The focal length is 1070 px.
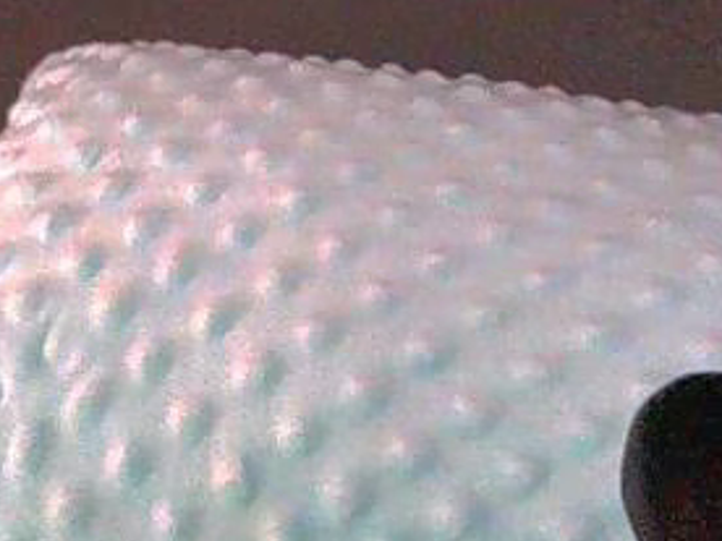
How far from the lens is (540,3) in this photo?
53.8 centimetres

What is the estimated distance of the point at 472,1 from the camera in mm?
536

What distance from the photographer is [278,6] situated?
52.3 centimetres

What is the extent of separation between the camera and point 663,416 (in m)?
0.10

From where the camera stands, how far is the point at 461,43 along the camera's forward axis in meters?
0.51
